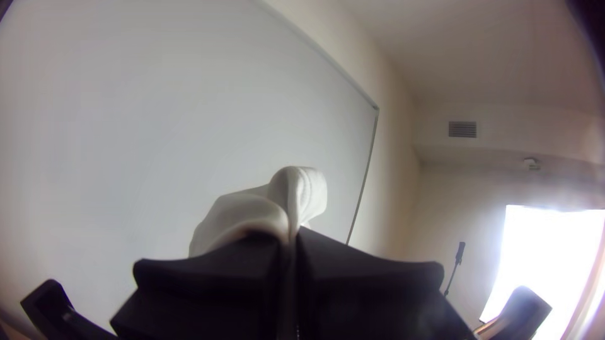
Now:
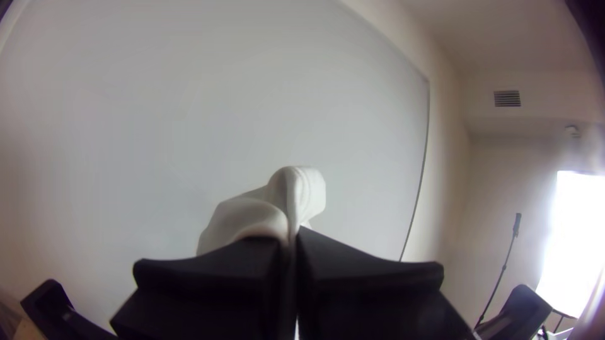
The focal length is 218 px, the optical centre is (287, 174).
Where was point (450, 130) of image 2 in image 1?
[396, 156]
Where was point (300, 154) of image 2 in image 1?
[225, 177]
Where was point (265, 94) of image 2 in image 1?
[197, 117]
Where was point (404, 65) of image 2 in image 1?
[352, 92]
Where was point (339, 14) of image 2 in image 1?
[289, 37]
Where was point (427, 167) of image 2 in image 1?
[366, 193]
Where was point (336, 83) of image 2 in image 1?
[271, 109]
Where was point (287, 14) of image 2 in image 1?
[233, 36]
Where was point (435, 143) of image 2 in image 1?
[377, 169]
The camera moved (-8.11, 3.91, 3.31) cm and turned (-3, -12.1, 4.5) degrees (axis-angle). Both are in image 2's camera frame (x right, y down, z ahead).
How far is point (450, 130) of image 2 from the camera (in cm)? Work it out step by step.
In image 1: (396, 156)
Lens distortion: too large to triangulate
Depth by eye ≈ 113.3 cm
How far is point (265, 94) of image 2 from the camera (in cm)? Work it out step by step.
In image 1: (197, 117)
Lens distortion: too large to triangulate
Depth by eye ≈ 52.5 cm
